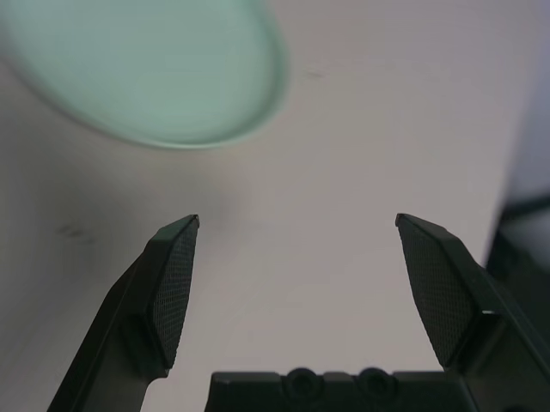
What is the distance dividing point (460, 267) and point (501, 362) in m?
0.023

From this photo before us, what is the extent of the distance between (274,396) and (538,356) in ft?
0.173

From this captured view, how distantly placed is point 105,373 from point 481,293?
86mm

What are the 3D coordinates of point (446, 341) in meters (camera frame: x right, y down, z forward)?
(0.046, 0.036, 0.088)

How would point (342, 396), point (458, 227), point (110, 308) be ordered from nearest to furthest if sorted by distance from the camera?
point (342, 396)
point (110, 308)
point (458, 227)

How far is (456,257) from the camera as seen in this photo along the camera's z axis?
9.1cm

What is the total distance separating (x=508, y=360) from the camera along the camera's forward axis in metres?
0.072

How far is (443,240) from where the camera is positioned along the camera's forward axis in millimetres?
98

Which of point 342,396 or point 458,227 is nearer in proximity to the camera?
point 342,396

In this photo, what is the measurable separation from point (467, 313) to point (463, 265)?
1.4cm

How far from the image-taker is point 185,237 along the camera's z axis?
0.112 meters

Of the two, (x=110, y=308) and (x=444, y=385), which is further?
(x=110, y=308)

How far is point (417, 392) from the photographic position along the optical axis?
0.058 m

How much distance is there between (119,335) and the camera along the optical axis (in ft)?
0.251

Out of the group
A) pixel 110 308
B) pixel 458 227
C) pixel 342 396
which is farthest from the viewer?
pixel 458 227

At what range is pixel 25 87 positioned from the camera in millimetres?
198

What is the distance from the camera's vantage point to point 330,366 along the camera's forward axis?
0.753ft

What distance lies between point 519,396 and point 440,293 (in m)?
0.029

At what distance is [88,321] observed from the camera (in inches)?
6.89

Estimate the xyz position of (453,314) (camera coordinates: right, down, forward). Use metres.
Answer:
(0.047, 0.028, 0.086)

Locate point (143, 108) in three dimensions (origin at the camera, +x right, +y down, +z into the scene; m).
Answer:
(-0.084, -0.064, 0.222)

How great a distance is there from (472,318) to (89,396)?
0.274ft

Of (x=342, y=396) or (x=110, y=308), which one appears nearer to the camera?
(x=342, y=396)
